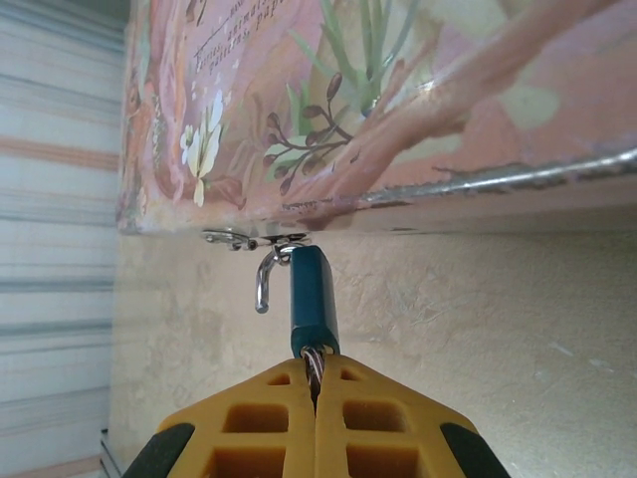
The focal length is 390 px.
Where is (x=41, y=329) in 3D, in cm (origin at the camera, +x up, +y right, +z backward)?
(-15.0, -44.7, -63.2)

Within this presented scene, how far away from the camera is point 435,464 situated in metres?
0.06

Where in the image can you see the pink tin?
[398, 110]

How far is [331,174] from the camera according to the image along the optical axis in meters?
0.07

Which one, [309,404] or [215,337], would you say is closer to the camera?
[309,404]

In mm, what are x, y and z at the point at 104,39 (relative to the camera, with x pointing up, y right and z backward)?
(370, -398, -730)

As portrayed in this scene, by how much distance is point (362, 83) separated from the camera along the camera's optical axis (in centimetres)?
6.9

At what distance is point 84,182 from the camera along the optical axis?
0.70 meters

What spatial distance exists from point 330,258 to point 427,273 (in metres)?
0.06

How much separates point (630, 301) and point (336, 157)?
0.287 feet

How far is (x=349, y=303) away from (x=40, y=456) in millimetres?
701

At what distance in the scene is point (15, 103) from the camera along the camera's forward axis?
0.65 m

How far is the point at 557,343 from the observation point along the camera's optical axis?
0.11m

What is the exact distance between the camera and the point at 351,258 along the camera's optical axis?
186 mm

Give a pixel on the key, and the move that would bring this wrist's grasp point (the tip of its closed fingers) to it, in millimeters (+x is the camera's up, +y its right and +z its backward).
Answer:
(316, 363), offset (6, -1, 8)

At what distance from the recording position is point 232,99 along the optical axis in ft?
0.34

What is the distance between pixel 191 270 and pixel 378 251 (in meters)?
0.23

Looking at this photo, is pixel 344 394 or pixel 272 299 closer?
pixel 344 394

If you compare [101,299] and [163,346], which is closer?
[163,346]

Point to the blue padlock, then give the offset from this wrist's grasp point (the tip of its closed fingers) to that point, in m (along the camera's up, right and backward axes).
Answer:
[314, 298], offset (0.019, -0.001, -0.003)
